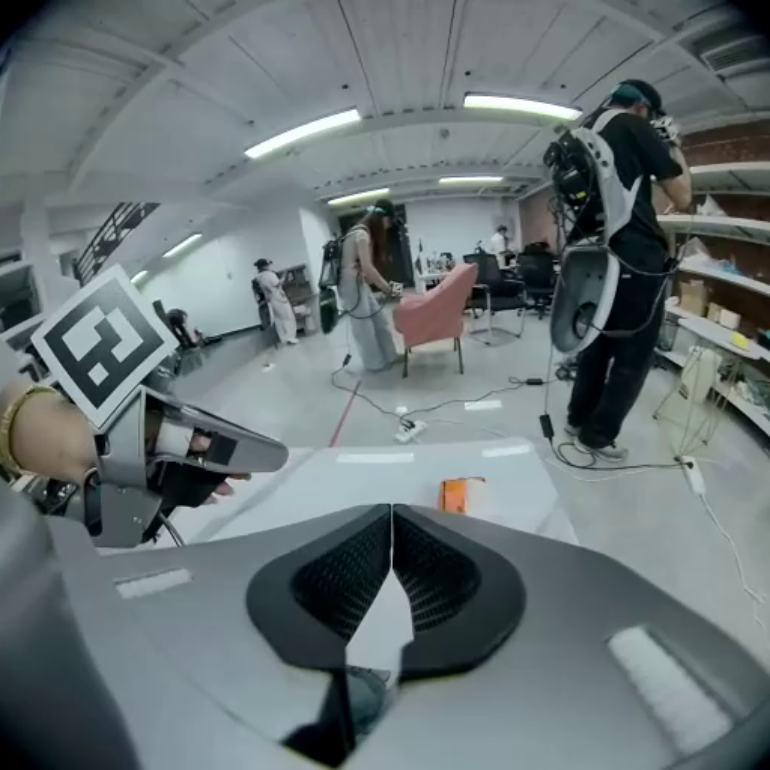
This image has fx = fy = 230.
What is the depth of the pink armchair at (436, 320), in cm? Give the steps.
True size ~ 56.5 cm
Edges: (393, 314), (463, 324)
Size in pixels = sqrt((463 - 393)**2 + (324 - 314)**2) = 71 px
Distance = focal length * true size / size in pixels = 230 * 56.5 / 71 = 183.0 cm
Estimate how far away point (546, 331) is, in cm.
249.5
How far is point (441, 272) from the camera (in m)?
2.92
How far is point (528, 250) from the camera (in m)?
3.03
